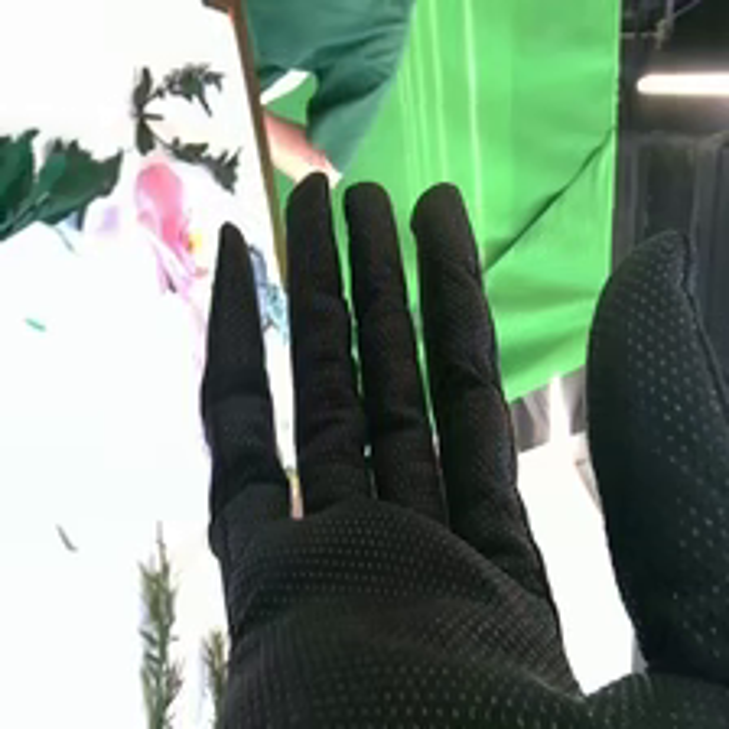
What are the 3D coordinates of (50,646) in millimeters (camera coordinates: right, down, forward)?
(-120, 61, 138)

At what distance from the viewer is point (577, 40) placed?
4.860 feet

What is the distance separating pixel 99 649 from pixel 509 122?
1679 millimetres

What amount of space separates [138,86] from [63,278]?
10.2 cm

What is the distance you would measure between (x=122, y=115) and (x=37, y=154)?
63mm

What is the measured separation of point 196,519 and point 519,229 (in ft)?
5.405

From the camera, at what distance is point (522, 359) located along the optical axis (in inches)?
69.29

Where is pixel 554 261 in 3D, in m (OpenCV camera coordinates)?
(0.857, -0.257, 1.680)

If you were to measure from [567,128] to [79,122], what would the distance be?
69.62 inches

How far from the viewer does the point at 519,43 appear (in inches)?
58.06

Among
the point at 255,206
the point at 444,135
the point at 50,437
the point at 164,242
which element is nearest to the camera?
the point at 50,437

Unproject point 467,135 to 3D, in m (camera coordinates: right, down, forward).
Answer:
(0.416, -0.536, 1.542)

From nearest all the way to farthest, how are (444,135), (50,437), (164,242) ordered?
(50,437) → (164,242) → (444,135)

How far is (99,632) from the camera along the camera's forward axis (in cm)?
15.8

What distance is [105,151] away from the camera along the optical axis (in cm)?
19.5

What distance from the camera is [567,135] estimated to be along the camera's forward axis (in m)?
1.563

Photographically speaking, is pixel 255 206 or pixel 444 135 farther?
pixel 444 135

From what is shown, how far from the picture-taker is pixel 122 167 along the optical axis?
0.206 meters

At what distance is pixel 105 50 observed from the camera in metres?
0.205

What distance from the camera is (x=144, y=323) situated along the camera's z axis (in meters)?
0.210

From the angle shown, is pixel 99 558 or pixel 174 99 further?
pixel 174 99

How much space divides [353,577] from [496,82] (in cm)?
166.6

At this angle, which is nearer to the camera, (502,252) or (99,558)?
(99,558)
